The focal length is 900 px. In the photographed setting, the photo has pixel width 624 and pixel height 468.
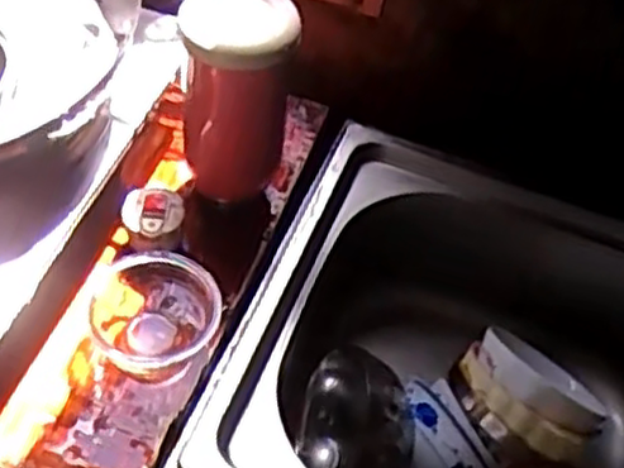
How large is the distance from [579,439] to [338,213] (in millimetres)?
261

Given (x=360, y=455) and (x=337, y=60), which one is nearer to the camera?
(x=360, y=455)

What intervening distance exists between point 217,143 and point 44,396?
0.786 feet

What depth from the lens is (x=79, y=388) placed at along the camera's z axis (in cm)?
62.0

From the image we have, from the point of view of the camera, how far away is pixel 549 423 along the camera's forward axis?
2.333 ft

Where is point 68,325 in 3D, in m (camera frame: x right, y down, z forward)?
(-0.163, 0.062, 0.597)

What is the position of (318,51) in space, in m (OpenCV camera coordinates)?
(0.006, -0.174, 0.858)

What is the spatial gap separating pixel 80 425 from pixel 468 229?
395 millimetres

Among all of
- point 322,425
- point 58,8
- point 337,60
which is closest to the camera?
point 58,8

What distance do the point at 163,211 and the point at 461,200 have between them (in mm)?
284

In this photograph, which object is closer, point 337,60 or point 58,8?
point 58,8

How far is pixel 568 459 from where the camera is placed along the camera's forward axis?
2.335ft

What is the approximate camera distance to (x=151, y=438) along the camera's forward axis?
1.990 feet

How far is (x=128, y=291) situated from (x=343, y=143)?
0.258 metres

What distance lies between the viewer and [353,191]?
0.821 m

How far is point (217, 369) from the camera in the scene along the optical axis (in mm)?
653

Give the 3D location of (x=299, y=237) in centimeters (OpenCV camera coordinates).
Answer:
(-1.1, 0.2, 73.3)

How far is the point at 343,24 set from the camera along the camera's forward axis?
0.833 m

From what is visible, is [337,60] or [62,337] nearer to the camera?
[62,337]

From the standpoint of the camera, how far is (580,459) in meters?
0.710

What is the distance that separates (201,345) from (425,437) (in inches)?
8.53

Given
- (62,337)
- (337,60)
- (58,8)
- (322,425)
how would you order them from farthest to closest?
(337,60), (322,425), (58,8), (62,337)

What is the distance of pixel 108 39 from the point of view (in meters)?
0.677
